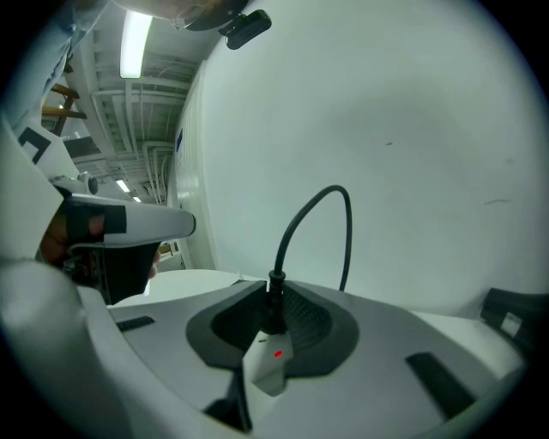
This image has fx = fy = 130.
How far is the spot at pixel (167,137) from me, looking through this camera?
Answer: Roughly 122.9cm.
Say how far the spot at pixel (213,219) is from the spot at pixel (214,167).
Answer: Roughly 20.6cm.
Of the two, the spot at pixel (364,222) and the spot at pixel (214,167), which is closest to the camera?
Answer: The spot at pixel (364,222).
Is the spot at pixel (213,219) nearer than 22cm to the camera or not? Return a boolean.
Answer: False
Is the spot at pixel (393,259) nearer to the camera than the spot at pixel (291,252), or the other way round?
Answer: The spot at pixel (393,259).
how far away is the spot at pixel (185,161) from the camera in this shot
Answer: Roughly 71.9cm.
